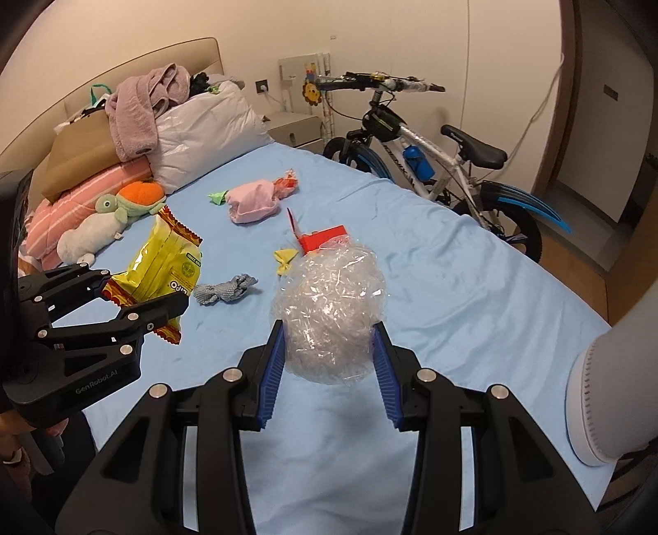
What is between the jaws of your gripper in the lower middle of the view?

A crumpled ball of clear plastic

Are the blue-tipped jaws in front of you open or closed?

The blue-tipped jaws are open, with a wide gap between them.

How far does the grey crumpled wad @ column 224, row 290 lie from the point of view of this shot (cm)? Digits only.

40.2

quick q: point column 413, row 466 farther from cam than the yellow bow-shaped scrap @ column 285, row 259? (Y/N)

N

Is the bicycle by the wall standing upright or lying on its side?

Standing upright

